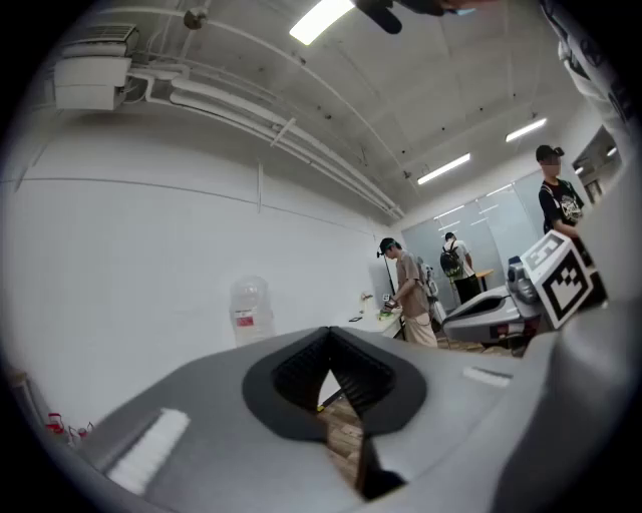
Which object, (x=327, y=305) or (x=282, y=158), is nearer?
(x=327, y=305)

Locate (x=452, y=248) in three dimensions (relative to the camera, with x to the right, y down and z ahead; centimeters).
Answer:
(214.2, -10.3, 205.2)

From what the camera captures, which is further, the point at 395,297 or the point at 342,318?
the point at 342,318

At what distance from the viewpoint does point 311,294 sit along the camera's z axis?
59.17 inches

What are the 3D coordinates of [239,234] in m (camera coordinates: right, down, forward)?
(-0.704, -0.170, 1.162)

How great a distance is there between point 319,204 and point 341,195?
827 mm

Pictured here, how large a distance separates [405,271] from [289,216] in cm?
138.1

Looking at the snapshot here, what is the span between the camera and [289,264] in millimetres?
1437

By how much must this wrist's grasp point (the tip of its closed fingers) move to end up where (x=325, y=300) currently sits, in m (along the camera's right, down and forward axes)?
(0.015, 0.441, 1.506)

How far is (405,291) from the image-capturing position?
54.61 inches

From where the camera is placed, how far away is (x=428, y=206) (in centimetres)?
347.5

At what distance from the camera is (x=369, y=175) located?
116.00 inches

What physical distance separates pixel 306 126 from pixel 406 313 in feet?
9.556

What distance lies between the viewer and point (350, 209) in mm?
2782

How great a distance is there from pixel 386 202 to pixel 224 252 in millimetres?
3277

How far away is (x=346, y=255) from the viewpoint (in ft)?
7.130

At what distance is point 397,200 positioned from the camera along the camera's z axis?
410.3 cm

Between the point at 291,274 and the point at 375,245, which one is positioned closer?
the point at 291,274

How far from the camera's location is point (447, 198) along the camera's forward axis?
3093mm

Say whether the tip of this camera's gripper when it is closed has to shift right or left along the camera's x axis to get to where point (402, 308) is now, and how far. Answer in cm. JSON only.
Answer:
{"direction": "right", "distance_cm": 86.9}

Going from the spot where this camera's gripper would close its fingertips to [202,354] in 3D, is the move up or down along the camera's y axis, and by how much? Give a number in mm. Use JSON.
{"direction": "down", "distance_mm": 585}

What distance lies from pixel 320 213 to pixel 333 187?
88.2 cm

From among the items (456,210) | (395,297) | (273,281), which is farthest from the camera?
(456,210)

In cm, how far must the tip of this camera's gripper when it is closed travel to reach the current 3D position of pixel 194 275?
114.7

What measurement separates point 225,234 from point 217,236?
0.223 feet

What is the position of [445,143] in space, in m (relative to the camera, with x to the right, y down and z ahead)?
(2.510, -2.294, 2.155)

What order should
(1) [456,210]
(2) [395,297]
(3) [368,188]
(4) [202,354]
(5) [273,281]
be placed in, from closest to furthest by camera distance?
(4) [202,354], (5) [273,281], (2) [395,297], (3) [368,188], (1) [456,210]
